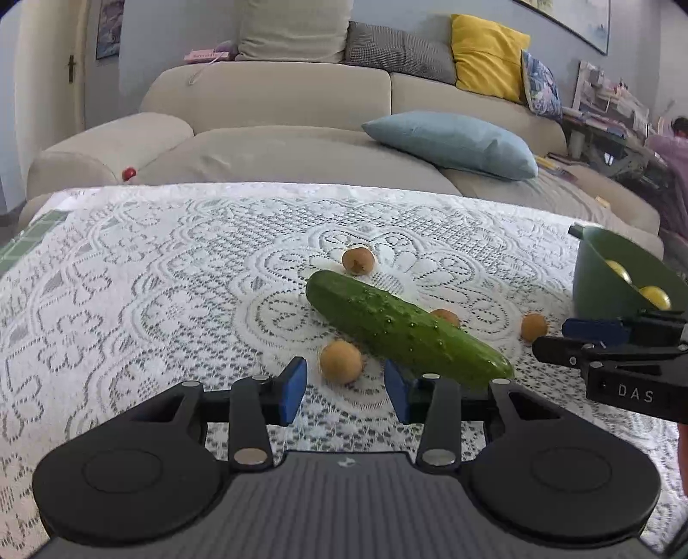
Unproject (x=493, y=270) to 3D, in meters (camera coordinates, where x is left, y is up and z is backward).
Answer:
(-0.166, 0.019, -0.333)

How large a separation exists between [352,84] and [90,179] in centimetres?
96.3

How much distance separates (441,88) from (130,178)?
1179mm

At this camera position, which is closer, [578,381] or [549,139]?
[578,381]

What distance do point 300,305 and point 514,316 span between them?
0.624 ft

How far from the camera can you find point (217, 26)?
0.942m

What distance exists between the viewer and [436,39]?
3.594 ft

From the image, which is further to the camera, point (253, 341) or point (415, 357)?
point (253, 341)

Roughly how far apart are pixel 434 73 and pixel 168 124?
1048 mm

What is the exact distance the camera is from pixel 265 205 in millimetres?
408

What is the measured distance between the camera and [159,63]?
38.47 inches

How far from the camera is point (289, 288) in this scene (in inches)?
10.37

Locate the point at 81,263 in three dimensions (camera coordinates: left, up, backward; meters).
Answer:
(0.282, 0.025, -0.255)

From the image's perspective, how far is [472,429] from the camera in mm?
164

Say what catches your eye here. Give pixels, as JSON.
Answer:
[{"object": "white lace tablecloth", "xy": [150, 275]}]

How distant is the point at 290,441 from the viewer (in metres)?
0.155

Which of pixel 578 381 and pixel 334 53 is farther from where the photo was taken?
pixel 334 53

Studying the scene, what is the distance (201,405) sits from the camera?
0.269 ft
